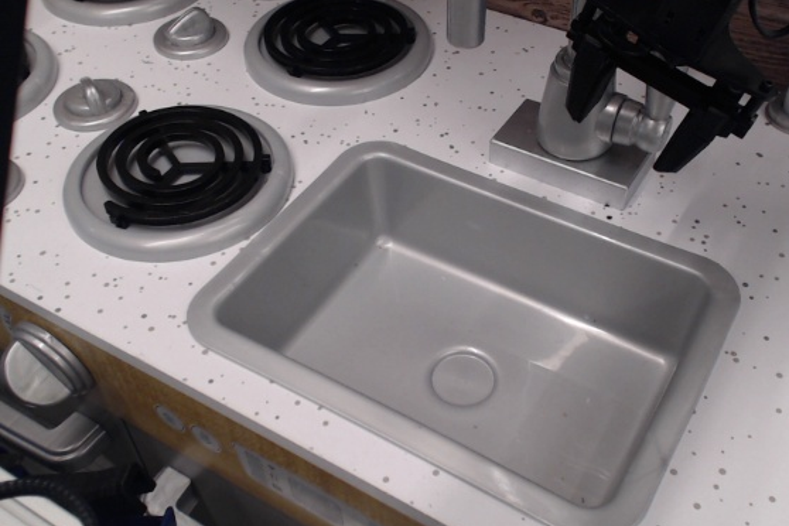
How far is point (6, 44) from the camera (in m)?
0.13
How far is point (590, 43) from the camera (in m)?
0.41
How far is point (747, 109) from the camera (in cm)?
40.8
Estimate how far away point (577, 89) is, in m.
0.44
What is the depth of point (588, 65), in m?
0.42
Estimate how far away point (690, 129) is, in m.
0.42
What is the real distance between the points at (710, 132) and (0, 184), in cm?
34.0
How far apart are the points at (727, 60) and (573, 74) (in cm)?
7.4
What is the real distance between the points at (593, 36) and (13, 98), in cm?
32.3
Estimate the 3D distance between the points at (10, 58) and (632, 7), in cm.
33.2
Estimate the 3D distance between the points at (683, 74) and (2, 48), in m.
0.35
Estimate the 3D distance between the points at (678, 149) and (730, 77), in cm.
4.7
